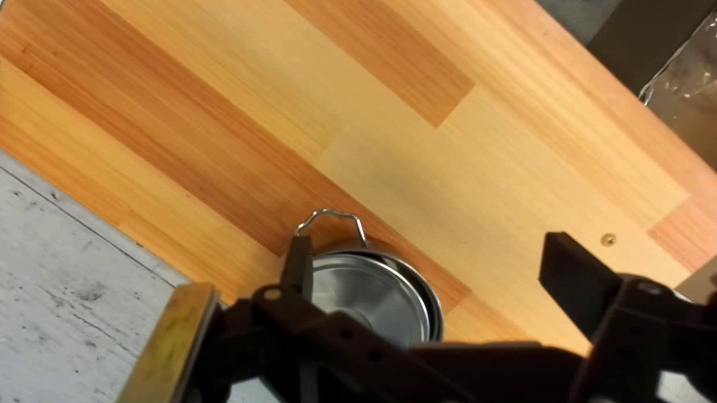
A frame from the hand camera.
Along the viewing direction, how far away is the spot at [239, 67]? Use mm.
=> 242
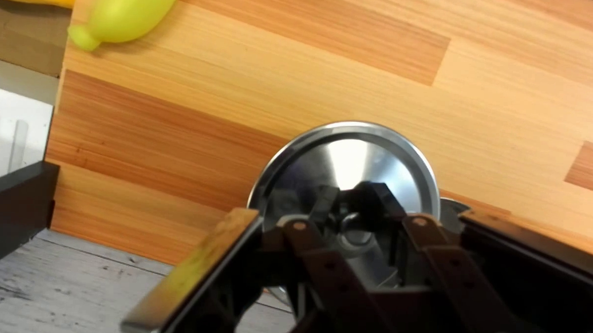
Along the viewing direction, how far away is the spot at [566, 43]? Use mm.
=> 237
